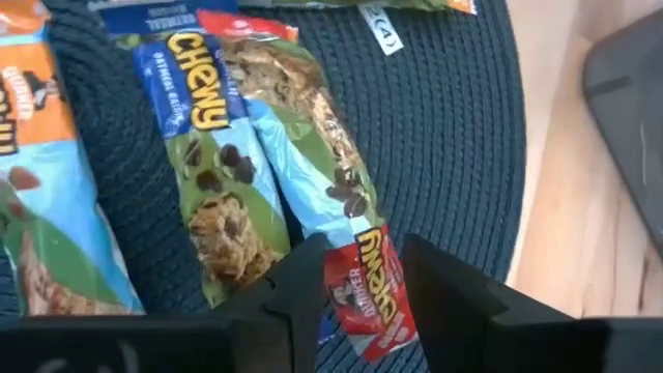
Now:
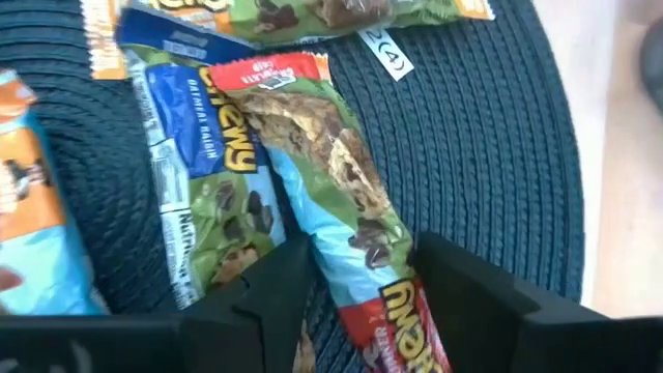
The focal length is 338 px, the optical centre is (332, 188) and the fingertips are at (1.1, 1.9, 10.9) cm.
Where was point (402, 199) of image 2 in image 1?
[380, 159]
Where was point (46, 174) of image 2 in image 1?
[60, 90]
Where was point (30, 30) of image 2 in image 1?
out of view
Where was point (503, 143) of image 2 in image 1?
[469, 123]
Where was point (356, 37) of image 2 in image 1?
[356, 11]
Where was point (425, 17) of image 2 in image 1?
[418, 2]
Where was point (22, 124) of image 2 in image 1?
[38, 39]
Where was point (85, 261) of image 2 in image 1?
[92, 177]
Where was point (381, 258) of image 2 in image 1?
[357, 208]
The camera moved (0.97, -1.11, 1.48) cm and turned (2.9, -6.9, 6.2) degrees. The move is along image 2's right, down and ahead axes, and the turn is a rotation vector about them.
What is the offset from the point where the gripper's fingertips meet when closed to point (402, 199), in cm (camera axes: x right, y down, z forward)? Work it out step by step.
In image 1: (380, 159)
Lens distortion: small
Without the rotation = (380, 159) rotated by (-2.9, 6.9, -6.2) degrees = (420, 168)
Shift in y = 168 - 199 = -31 px
Pixels from centre = 168 - 188 = -20 px
Depth = (focal length · move down - pixels from centre · move ahead) / shift = (338 · (-1.11) - (-20) · 1.48) / (-31) = (-375.18 - (-29.6)) / (-31) = -345.58 / (-31) = 11.1 cm
Right of the camera = (x - centre x) · depth / focal length = (402 - 332) · 11.1 / 338 = 2.3 cm
Down from the camera = (y - centre y) · depth / focal length = (199 - 188) · 11.1 / 338 = 0.4 cm
Offset = (right, down, depth) - fingertips = (2.3, 0.4, 11.1) - (1.1, 1.9, 10.9) = (1.2, -1.5, 0.2) cm
If I closed now, would that point be between the fingertips? maybe
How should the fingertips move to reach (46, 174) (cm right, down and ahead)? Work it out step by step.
In image 1: (60, 90)
Lens distortion: small
Without the rotation = (60, 90) rotated by (-2.9, 6.9, -6.2) degrees = (117, 141)
Shift in x = 117 - 46 = 71 px
Pixels from centre = 117 - 332 = -215 px
Depth = (focal length · move right - pixels from centre · move ahead) / shift = (338 · 0.97 - (-215) · 1.48) / 71 = (327.86 - (-318.2)) / 71 = 646.06 / 71 = 9.1 cm
Right of the camera = (x - centre x) · depth / focal length = (46 - 332) · 9.1 / 338 = -7.7 cm
Down from the camera = (y - centre y) · depth / focal length = (174 - 188) · 9.1 / 338 = -0.4 cm
Offset = (right, down, depth) - fingertips = (-7.7, -0.4, 9.1) - (1.1, 1.9, 10.9) = (-8.8, -2.3, -1.8) cm
If I closed now, would that point be between the fingertips? no
